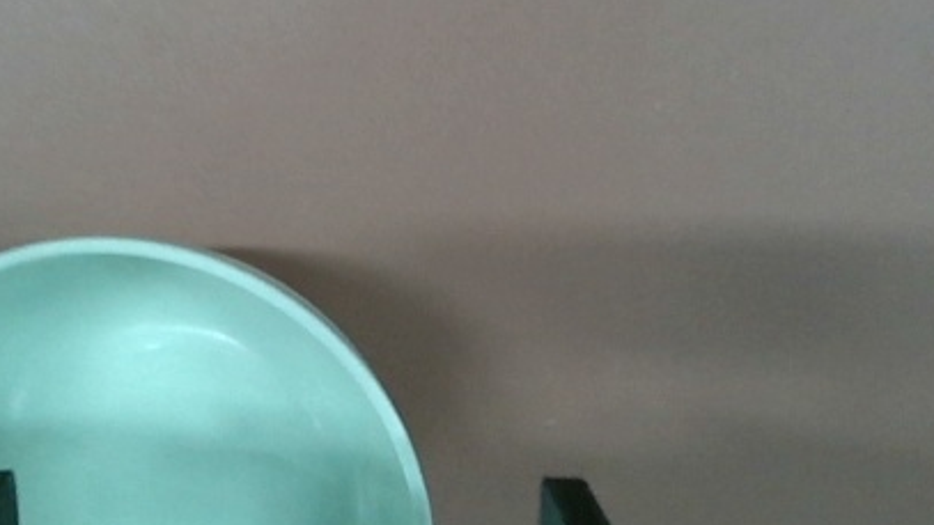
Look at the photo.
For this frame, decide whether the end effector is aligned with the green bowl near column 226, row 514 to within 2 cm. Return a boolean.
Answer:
false
